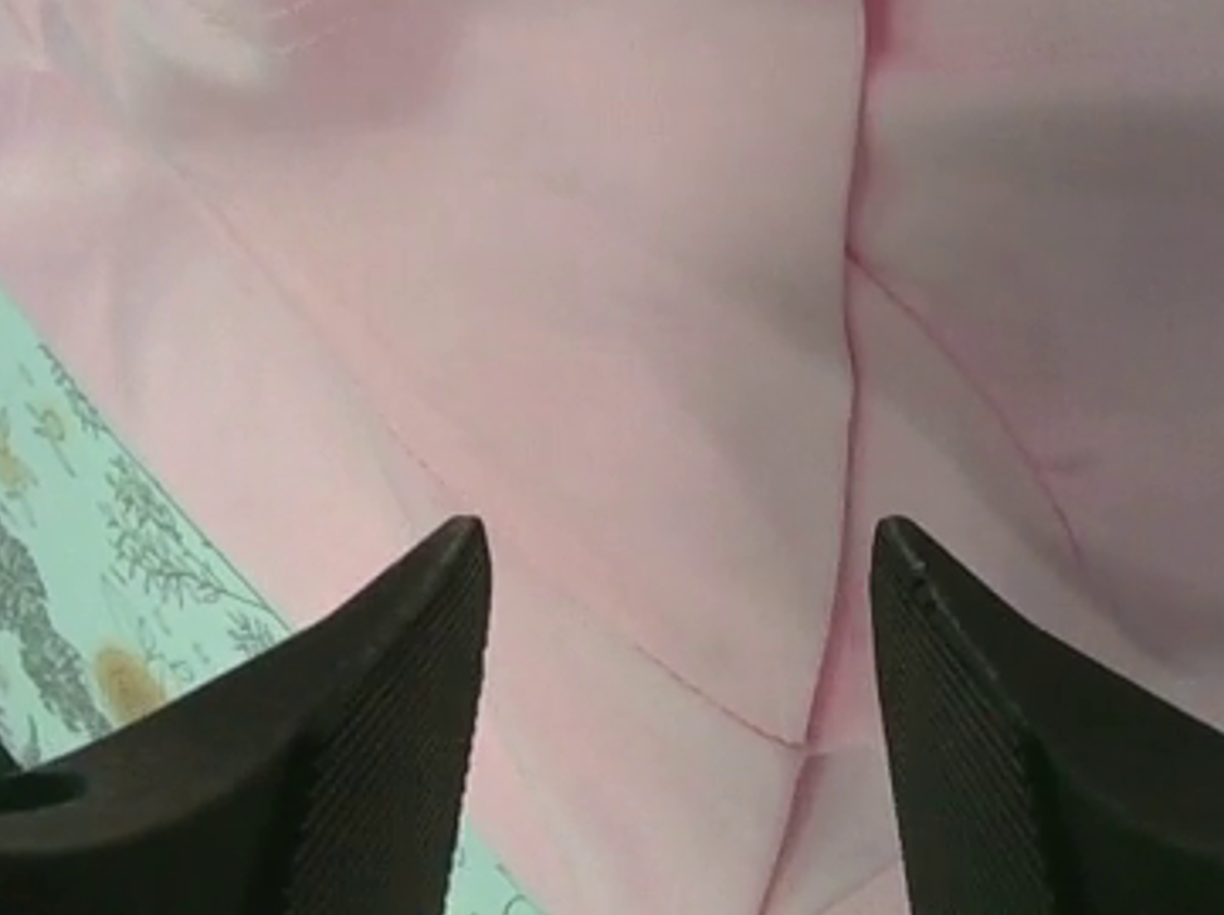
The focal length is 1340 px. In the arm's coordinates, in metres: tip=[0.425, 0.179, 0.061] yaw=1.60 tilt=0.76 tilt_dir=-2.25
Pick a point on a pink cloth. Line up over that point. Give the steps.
Pink cloth: at (683, 62)
Going straight down, the gripper lands at: (869, 410)
Error right in the image ≈ -0.030 m
Error up in the image ≈ 0.044 m
Image right, in the arm's axes = (cos(yaw), sin(yaw)) = (cos(1.60), sin(1.60)) = (-0.029, 1.000)
Image up, in the arm's axes = (-sin(yaw), cos(yaw)) = (-1.000, -0.029)
Move = error right × image right + error up × image up = -0.030 × (-0.029, 1.000) + 0.044 × (-1.000, -0.029) = (-0.043, -0.031) m
Goal = tip + move = (0.425, 0.179) + (-0.043, -0.031) = (0.382, 0.148) m
Distance to move = √((-0.043)² + (-0.031)²) = 0.053 m
Lined up to begin with (within 0.02 m)? 0.053 ≥ 0.02, so no
